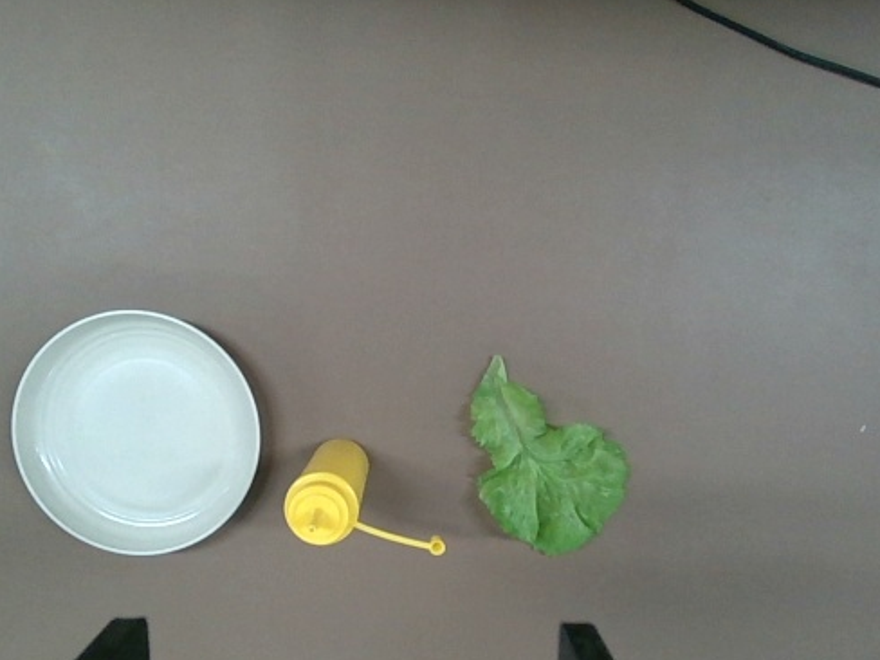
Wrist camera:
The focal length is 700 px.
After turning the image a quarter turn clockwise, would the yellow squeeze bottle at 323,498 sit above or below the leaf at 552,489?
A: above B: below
A

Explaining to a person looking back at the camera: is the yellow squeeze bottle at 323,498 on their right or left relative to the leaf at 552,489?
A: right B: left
A

